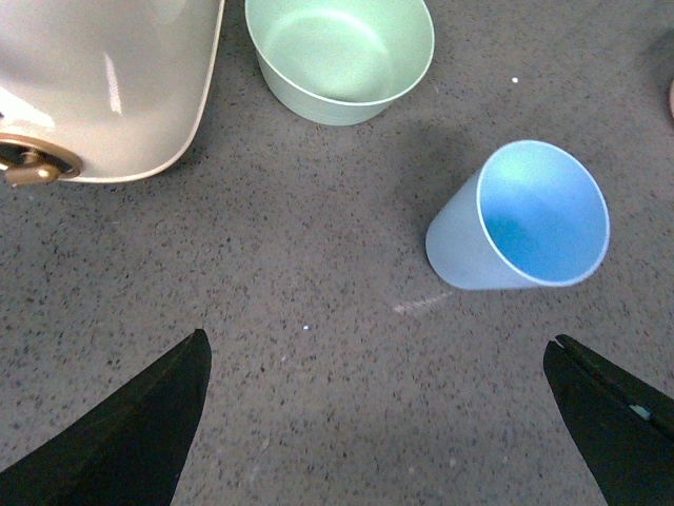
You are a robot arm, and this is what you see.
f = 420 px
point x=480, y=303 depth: 28 centimetres
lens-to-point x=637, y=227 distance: 33 centimetres
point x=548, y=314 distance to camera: 29 centimetres
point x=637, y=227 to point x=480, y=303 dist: 16 centimetres
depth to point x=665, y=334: 31 centimetres
